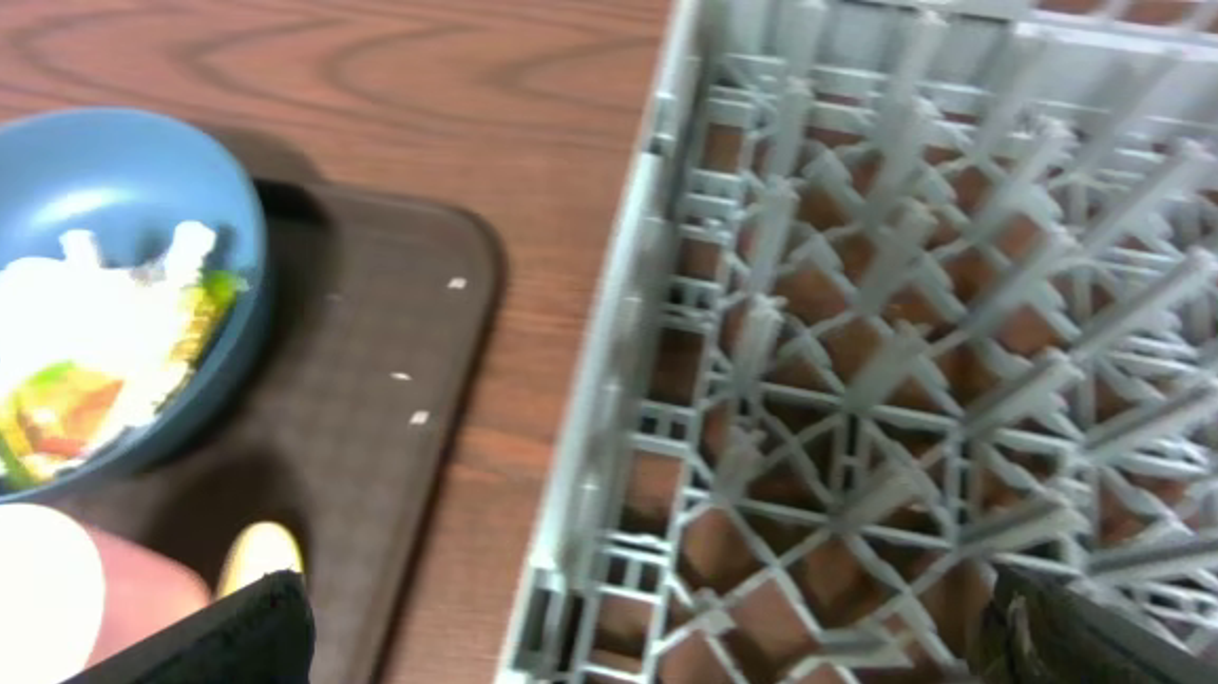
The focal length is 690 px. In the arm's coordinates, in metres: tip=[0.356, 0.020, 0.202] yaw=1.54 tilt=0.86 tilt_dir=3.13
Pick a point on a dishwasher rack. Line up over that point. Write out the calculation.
Dishwasher rack: pixel (948, 357)
Going straight down, the gripper lands at: (646, 668)
Error right in the picture ≈ 0.146 m
Error up in the picture ≈ 0.141 m
Picture right, in the arm's axes = (cos(yaw), sin(yaw)) = (cos(1.54), sin(1.54)) = (0.031, 1.000)
Picture up, in the arm's axes = (-sin(yaw), cos(yaw)) = (-1.000, 0.031)
Move = error right × picture right + error up × picture up = 0.146 × (0.031, 1.000) + 0.141 × (-1.000, 0.031) = (-0.136, 0.150) m
New position = tip + move = (0.356, 0.020) + (-0.136, 0.150) = (0.220, 0.170) m
Length of the move = √((-0.136)² + 0.150²) = 0.202 m
Lined up before the move (within 0.02 m)? 0.202 ≥ 0.02, so no
